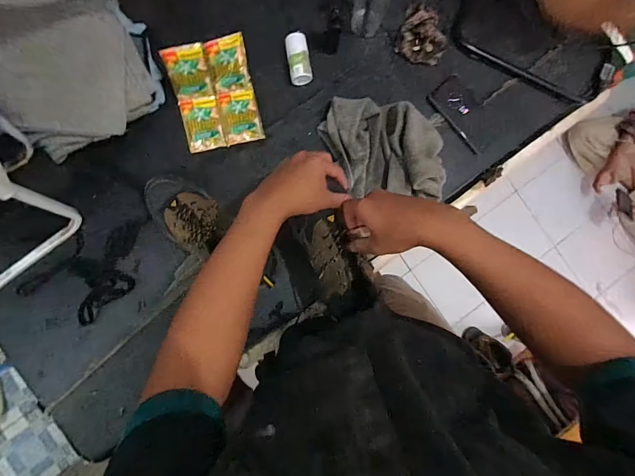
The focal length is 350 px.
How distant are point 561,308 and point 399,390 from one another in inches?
8.16

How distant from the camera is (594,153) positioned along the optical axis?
143.5 cm

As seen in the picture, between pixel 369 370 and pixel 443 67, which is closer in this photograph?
pixel 369 370

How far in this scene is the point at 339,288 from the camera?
54.5cm

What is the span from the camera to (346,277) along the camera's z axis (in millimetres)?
542

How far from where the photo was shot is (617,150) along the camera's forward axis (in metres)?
1.431

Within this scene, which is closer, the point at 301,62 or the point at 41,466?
the point at 301,62

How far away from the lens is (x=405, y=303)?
701 mm

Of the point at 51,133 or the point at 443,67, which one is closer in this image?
the point at 51,133

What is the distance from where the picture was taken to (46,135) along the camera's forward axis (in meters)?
0.595

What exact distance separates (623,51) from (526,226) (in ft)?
2.832

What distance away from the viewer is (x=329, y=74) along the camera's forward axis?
2.335 feet

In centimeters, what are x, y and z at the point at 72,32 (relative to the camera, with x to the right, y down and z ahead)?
(-41.4, -34.7, 58.5)

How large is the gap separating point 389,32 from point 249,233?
1.823 ft

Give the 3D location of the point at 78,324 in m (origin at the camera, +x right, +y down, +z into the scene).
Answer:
(-0.446, 0.161, 0.648)

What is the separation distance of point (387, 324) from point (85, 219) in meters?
0.568

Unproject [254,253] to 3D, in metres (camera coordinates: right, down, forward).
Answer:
(-0.077, 0.019, 0.422)

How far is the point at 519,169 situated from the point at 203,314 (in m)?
1.504

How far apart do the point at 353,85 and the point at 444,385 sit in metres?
0.585

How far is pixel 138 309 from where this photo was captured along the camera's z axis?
0.663 m

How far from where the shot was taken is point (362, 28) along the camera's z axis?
0.702 meters

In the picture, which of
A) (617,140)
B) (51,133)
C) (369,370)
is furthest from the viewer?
(617,140)

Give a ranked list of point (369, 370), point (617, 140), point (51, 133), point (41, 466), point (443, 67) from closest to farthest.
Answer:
1. point (369, 370)
2. point (51, 133)
3. point (443, 67)
4. point (41, 466)
5. point (617, 140)
